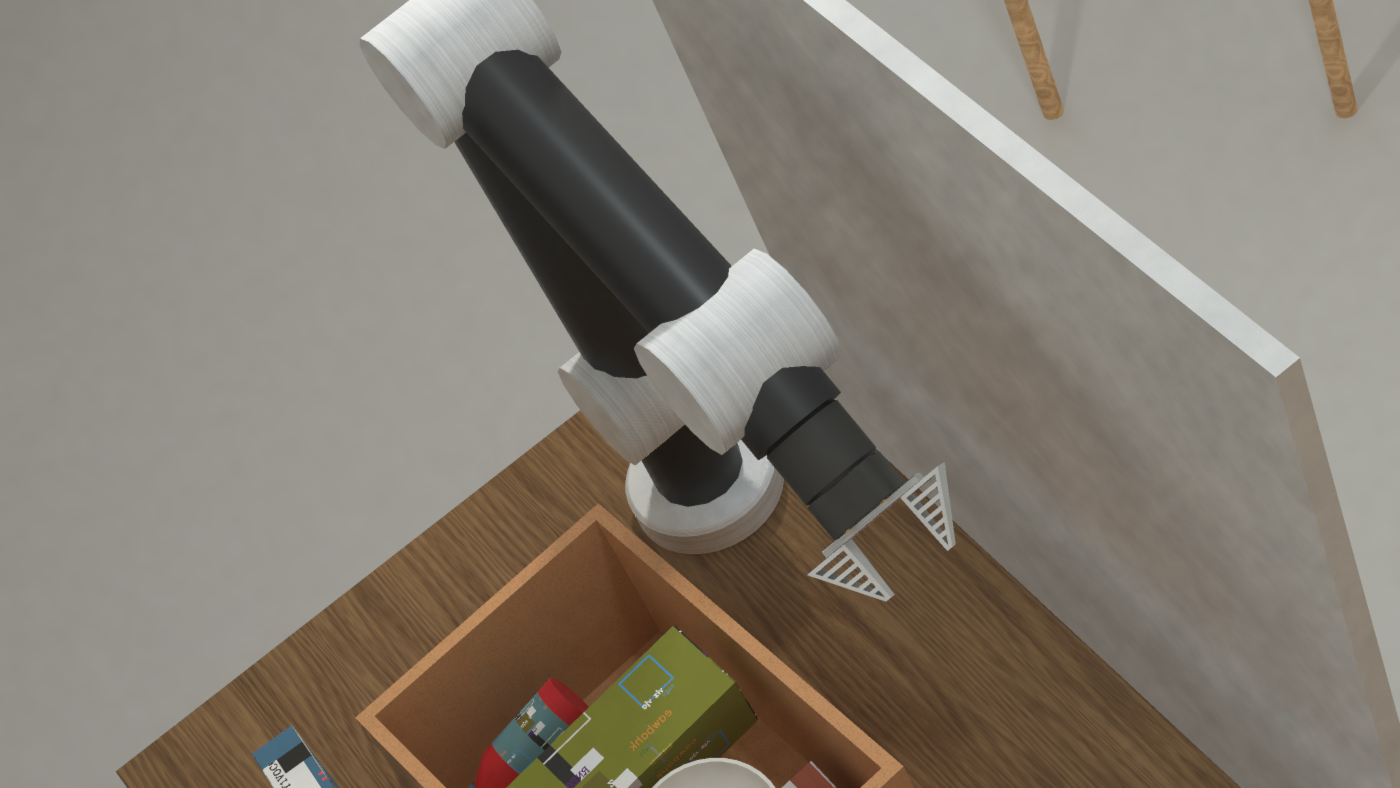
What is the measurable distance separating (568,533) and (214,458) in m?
1.772

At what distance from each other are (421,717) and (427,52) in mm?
557

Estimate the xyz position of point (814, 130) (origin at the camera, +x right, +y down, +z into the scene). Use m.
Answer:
(0.090, -0.207, 2.568)

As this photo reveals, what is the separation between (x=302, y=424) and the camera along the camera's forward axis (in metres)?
4.315

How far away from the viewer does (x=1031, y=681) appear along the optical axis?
262.3 cm

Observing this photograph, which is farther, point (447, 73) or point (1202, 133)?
point (1202, 133)

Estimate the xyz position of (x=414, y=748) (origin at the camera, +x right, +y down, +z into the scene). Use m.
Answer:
(-0.230, 0.285, 2.637)

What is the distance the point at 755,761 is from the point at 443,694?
258 mm

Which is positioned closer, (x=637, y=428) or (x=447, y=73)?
(x=447, y=73)

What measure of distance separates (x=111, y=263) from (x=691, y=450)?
6.764 feet

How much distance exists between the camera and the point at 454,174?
4507 millimetres

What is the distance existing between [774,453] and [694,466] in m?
0.399

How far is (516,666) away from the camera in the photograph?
8.748ft

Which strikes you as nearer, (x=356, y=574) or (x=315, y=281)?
(x=356, y=574)

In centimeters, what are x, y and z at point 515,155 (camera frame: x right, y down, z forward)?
(-13.5, -17.5, 240.1)

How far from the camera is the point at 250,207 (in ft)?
15.067

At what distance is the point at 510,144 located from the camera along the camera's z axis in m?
2.400

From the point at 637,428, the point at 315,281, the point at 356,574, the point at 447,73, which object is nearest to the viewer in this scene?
the point at 447,73

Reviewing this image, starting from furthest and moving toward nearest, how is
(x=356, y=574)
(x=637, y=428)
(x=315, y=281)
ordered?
(x=315, y=281)
(x=356, y=574)
(x=637, y=428)

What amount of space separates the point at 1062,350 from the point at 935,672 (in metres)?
0.378

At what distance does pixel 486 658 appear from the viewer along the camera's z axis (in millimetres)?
2637

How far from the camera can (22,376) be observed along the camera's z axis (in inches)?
178.34

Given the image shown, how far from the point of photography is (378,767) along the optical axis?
9.090 feet
